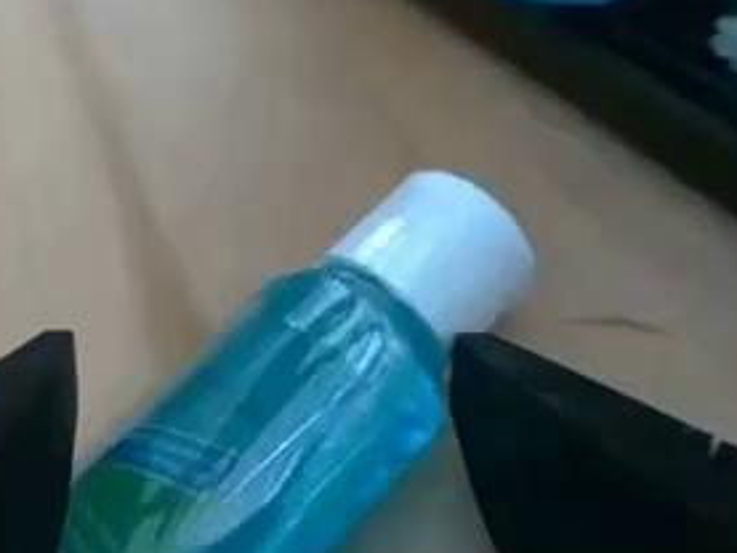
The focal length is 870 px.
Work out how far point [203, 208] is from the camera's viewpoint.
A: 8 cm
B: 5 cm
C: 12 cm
C
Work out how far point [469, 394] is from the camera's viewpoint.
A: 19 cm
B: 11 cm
B
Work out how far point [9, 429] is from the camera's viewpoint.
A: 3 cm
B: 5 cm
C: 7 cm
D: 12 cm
C
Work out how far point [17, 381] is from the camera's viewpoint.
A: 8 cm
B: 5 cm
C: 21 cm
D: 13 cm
A
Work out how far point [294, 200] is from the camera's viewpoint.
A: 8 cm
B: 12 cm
B
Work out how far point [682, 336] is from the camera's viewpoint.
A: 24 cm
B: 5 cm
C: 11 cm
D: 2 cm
C
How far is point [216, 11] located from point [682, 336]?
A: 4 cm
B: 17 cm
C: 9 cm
C
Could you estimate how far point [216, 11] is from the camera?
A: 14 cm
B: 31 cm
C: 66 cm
A
